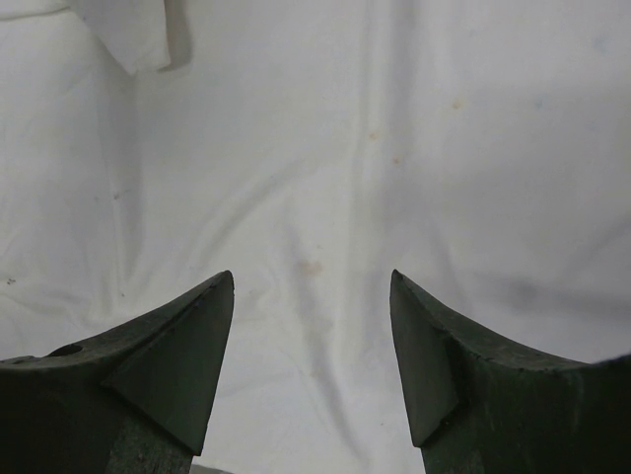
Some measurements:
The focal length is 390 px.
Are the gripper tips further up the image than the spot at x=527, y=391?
Yes.
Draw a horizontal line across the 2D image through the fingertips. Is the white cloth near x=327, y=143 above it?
Yes.
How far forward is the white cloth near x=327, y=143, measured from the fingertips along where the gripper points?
About 115 mm.
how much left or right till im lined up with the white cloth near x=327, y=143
Right: 7 mm.
